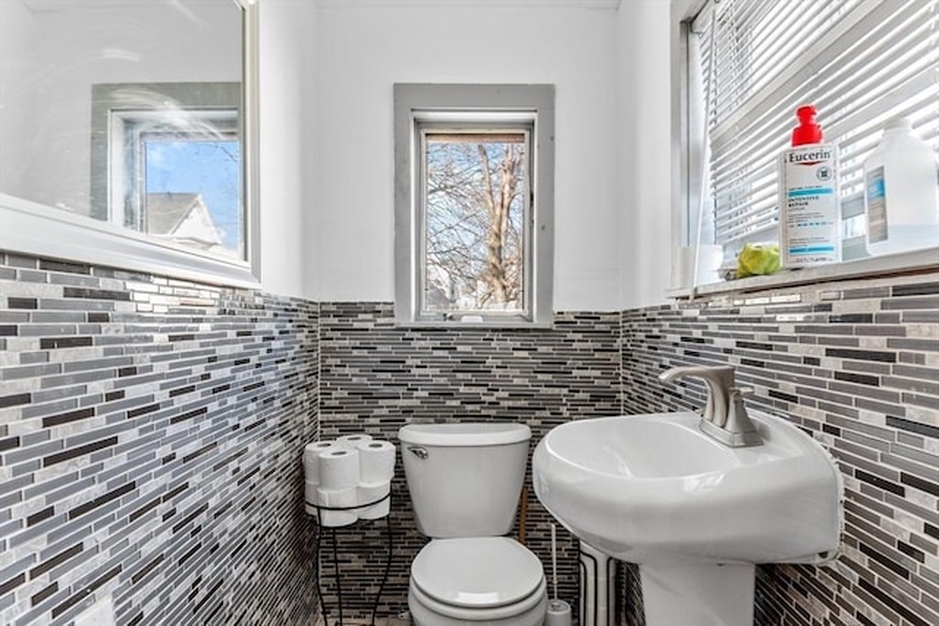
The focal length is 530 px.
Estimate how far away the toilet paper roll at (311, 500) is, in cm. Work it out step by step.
Edges: (316, 482), (317, 519)
Real span ≈ 11.5 cm
Apparent span = sqrt((317 - 316)^2 + (519 - 482)^2) = 37 px
Distance from the camera = focal length * real span / apparent span = 530 * 11.5 / 37 = 164.7 cm
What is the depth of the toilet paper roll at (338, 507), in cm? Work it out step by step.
Edges: (318, 503), (357, 503)
Real span ≈ 11.7 cm
Apparent span = 357 - 318 = 39 px
Distance from the camera = focal length * real span / apparent span = 530 * 11.7 / 39 = 159.0 cm
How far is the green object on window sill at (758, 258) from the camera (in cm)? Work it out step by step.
Edges: (736, 260), (780, 260)
Real span ≈ 8.6 cm
Apparent span = 780 - 736 = 44 px
Distance from the camera = focal length * real span / apparent span = 530 * 8.6 / 44 = 103.6 cm
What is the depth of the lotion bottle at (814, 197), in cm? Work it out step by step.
Edges: (806, 105), (811, 266)
Real span ≈ 26.3 cm
Apparent span = sqrt((811 - 806)^2 + (266 - 105)^2) = 161 px
Distance from the camera = focal length * real span / apparent span = 530 * 26.3 / 161 = 86.6 cm
